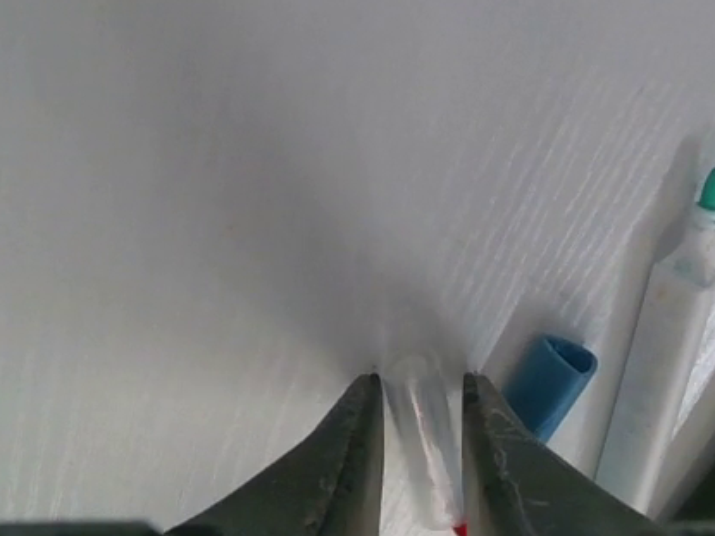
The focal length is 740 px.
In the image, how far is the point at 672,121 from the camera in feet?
0.409

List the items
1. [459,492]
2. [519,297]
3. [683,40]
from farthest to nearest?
[459,492] > [519,297] > [683,40]

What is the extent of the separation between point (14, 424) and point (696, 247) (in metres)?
0.138

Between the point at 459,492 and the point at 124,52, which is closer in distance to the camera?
the point at 124,52

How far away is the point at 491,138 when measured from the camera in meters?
0.127

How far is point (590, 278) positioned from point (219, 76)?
0.076m

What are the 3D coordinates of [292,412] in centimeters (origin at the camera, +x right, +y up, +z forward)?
(-1.3, -3.0, 15.3)

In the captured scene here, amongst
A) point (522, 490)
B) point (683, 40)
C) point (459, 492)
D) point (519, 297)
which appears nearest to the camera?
point (522, 490)

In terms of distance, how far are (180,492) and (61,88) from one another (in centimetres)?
8.7

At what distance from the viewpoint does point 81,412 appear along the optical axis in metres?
0.153

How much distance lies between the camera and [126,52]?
121mm

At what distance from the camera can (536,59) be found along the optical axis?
0.396ft

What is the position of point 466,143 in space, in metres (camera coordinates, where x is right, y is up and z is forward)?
(0.019, 0.021, 0.127)

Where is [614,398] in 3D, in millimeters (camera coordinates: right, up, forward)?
(55, -28, 152)

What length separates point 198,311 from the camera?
0.142 metres

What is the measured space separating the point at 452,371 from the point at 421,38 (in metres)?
0.065

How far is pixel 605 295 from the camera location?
0.140 m

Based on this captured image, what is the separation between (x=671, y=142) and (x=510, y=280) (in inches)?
1.49

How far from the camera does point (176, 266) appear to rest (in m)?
0.138

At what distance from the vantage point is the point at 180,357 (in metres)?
0.147

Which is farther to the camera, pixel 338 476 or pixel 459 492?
pixel 459 492

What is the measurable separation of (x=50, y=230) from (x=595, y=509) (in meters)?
0.103

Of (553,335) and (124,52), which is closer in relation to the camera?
(124,52)
